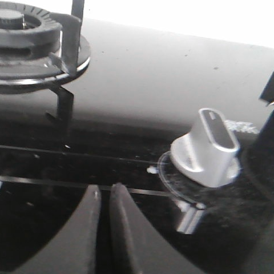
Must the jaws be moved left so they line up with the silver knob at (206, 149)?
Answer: No.
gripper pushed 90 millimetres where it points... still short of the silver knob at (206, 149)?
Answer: No.
